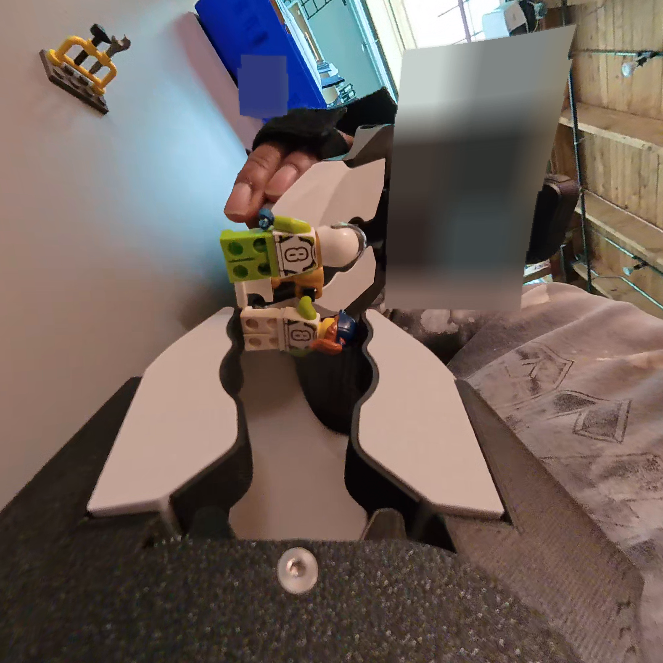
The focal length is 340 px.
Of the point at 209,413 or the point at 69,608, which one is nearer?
the point at 69,608

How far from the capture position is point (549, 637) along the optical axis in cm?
4.6

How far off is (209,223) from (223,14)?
472 millimetres

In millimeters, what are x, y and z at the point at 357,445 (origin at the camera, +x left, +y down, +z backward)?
(-5, 25, -73)

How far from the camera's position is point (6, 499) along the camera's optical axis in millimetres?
84

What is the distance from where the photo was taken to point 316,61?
16.283 feet

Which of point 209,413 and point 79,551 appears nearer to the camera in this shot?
point 79,551

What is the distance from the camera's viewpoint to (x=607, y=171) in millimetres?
4441

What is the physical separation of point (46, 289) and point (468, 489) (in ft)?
0.487

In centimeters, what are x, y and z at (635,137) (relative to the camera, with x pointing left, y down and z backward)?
(-287.0, -184.9, -353.0)

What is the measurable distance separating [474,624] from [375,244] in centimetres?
18.2

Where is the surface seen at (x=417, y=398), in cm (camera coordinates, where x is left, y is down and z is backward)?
(-2.1, 1.7, -8.8)

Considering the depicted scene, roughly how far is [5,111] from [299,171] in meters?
0.125

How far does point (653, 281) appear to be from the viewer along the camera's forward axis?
4.508 metres

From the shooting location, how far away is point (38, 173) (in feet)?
0.441

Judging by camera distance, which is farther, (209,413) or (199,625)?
(209,413)

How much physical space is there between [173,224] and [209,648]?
8.68 inches

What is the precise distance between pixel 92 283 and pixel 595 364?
365 mm

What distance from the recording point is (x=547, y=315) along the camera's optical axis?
0.363 m

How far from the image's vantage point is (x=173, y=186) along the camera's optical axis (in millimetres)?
228

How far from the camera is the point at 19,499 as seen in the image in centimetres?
5.6
